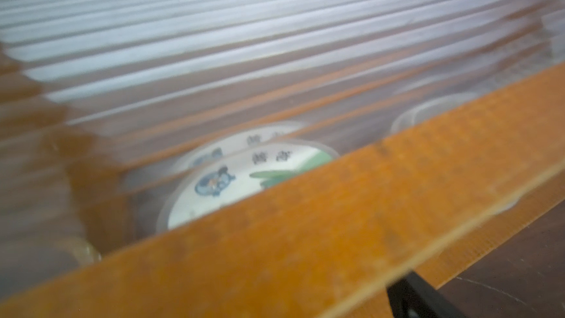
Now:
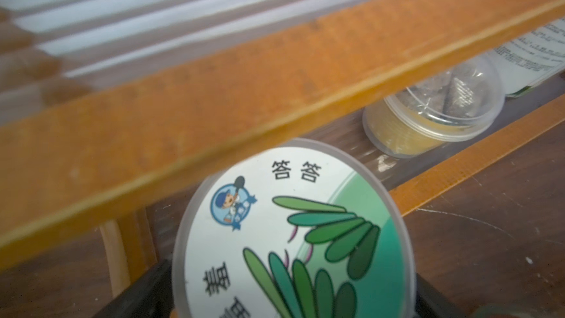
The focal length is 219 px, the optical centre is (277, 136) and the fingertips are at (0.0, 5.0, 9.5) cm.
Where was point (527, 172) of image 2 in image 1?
[545, 236]
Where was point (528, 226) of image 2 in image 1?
[553, 300]
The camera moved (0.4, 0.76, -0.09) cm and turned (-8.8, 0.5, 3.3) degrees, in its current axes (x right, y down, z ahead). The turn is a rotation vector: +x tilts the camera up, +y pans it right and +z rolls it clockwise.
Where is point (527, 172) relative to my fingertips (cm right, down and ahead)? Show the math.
In image 1: (545, 236)
Lens distortion: small, but non-square pixels can throw off triangulation
Estimated depth ≈ 20.4 cm
Right of the camera ≈ 23.5 cm
Down from the camera ≈ 3.1 cm
From the fingertips = (right, down, depth) − fingertips = (23.5, 3.1, 20.4) − (0.0, 5.0, 9.5) = (23.5, -1.9, 10.9) cm
Between the fingers? no
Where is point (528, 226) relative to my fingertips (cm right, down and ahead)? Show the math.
In image 1: (553, 300)
Lens distortion: small, but non-square pixels can throw off triangulation
Estimated depth ≈ 18.6 cm
Right of the camera ≈ 21.5 cm
Down from the camera ≈ 7.1 cm
From the fingertips = (right, down, depth) − fingertips = (21.5, 7.1, 18.6) − (0.0, 5.0, 9.5) = (21.5, 2.1, 9.1) cm
Between the fingers? no
